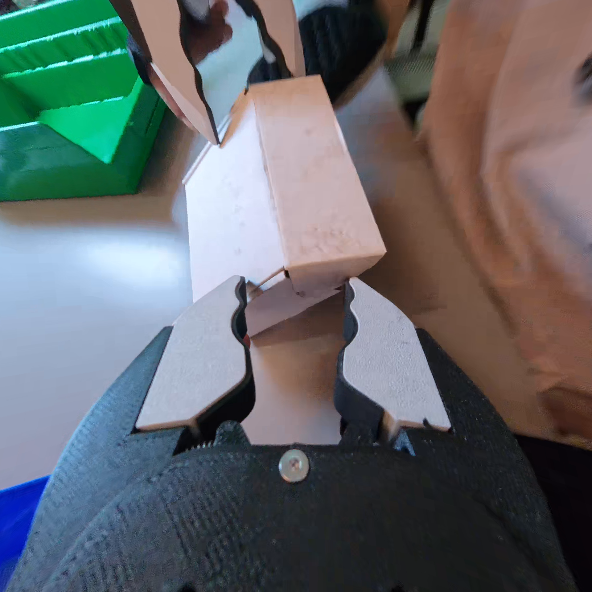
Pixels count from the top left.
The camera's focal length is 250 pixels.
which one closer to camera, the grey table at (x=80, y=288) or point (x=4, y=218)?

The grey table at (x=80, y=288)

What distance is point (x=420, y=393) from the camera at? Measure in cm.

6.8 centimeters

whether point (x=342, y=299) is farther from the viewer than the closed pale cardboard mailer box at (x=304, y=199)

Yes

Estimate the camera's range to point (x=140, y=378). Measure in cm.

7.2 centimeters

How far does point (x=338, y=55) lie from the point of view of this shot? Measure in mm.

291 millimeters

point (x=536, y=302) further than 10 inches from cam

No

